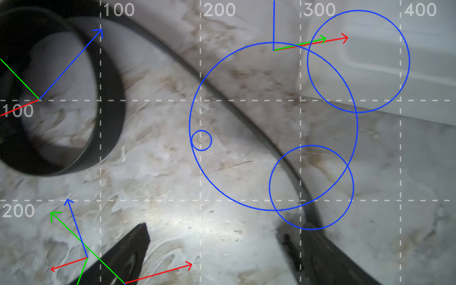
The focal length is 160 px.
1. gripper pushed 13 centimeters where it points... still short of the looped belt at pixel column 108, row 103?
No
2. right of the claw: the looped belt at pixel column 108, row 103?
No
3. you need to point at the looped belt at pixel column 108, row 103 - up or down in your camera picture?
Move up in the image.
